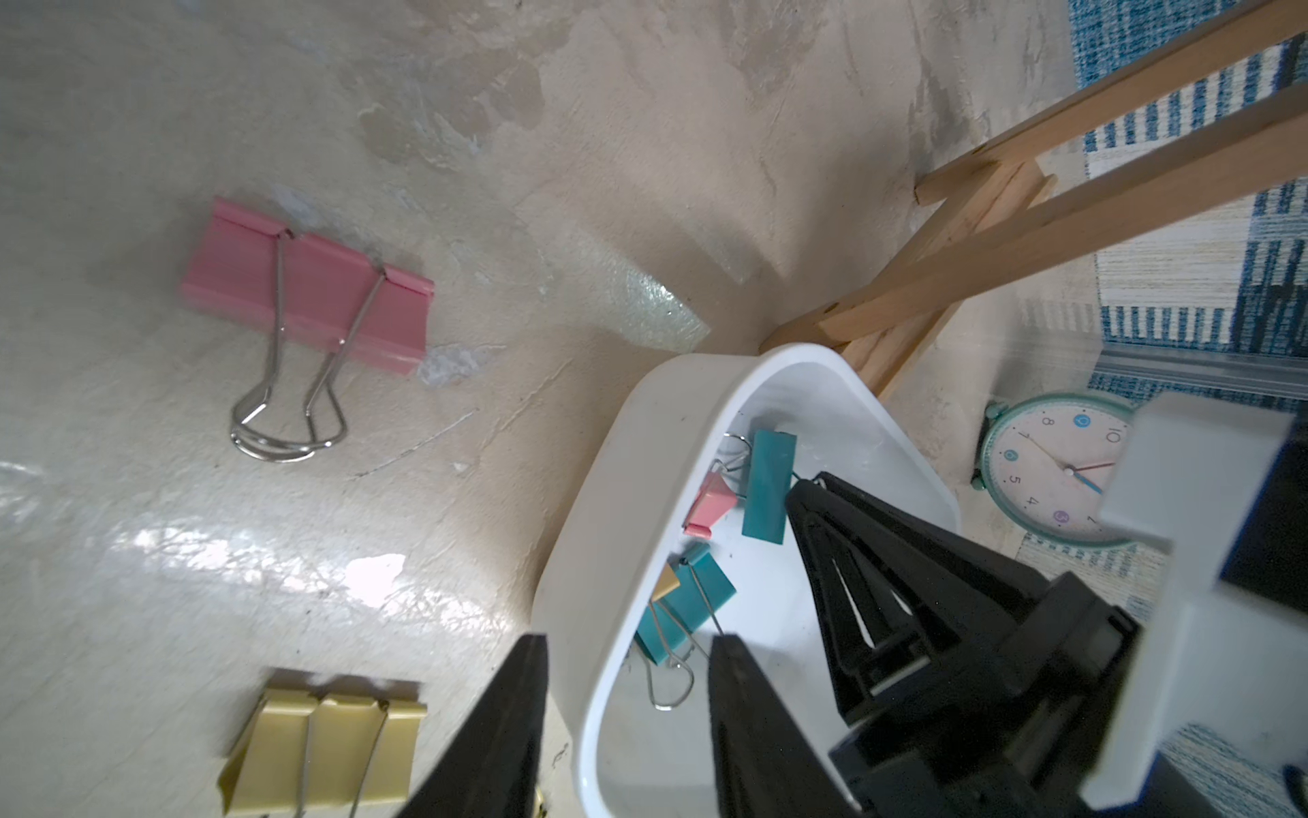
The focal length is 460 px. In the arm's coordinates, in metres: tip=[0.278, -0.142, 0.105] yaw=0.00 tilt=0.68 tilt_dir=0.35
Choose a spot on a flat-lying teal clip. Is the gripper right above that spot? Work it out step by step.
Flat-lying teal clip: at (687, 602)
Where the gripper would land: (485, 498)
Error right in the image ≈ 0.082 m
Error up in the image ≈ -0.066 m
Image right, in the arm's axes = (cos(yaw), sin(yaw)) = (cos(0.00), sin(0.00)) = (1.000, 0.000)
Image up, in the arm's axes = (-sin(yaw), cos(yaw)) = (0.000, 1.000)
Move = error right * image right + error up * image up = 0.082 * (1.000, 0.000) + (-0.066) * (0.000, 1.000) = (0.082, -0.066) m
New position = tip + move = (0.278, -0.142) + (0.082, -0.066) = (0.360, -0.208) m
Length of the move = sqrt(0.082^2 + (-0.066)^2) = 0.105 m
Lined up (within 0.02 m)? 0.105 >= 0.02, so no
